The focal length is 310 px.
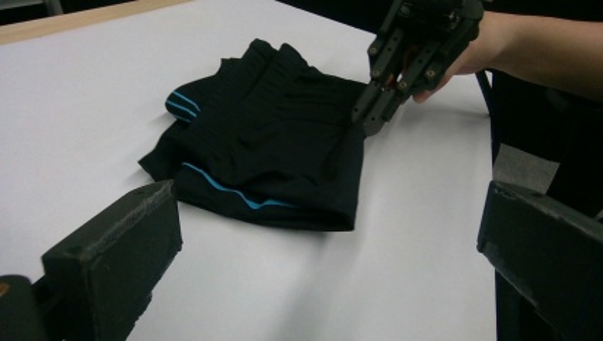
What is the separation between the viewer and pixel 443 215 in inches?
10.10

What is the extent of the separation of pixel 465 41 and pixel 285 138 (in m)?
0.17

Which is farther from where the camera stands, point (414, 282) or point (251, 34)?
point (251, 34)

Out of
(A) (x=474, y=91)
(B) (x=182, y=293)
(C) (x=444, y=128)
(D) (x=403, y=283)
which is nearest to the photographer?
(B) (x=182, y=293)

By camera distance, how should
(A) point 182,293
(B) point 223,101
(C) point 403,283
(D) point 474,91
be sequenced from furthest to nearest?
(D) point 474,91
(B) point 223,101
(C) point 403,283
(A) point 182,293

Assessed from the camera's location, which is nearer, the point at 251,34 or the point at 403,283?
the point at 403,283

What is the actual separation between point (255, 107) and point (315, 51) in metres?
0.21

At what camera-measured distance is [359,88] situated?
32.1 centimetres

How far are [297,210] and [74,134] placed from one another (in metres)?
0.19

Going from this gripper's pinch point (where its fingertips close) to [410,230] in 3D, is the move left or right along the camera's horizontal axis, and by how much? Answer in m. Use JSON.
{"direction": "right", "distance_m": 0.074}

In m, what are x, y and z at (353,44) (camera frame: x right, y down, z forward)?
(0.085, -0.208, 0.507)

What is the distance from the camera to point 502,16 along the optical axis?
0.31 metres

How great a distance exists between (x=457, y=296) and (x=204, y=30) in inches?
17.52

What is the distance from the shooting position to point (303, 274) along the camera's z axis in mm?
195

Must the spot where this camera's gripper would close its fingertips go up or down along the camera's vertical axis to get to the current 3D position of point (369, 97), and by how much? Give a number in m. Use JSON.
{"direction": "up", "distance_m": 0.070}

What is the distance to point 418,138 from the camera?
336 millimetres

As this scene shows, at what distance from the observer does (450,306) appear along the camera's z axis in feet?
0.65

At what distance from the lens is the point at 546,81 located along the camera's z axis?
342 millimetres

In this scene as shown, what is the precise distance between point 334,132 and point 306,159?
0.05 m

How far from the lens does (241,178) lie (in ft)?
0.75

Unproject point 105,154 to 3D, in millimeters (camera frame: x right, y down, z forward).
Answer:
(-152, -13, 239)

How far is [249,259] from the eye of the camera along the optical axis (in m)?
0.20

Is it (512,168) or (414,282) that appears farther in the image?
(512,168)

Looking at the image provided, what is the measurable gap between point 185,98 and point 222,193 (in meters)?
0.10

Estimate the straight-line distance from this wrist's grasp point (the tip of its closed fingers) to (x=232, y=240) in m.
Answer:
0.11

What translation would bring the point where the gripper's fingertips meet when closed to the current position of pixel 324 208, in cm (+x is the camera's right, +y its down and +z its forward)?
(0.6, 1.8, 9.4)

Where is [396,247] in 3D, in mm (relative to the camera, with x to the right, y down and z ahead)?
(68, 56, 224)
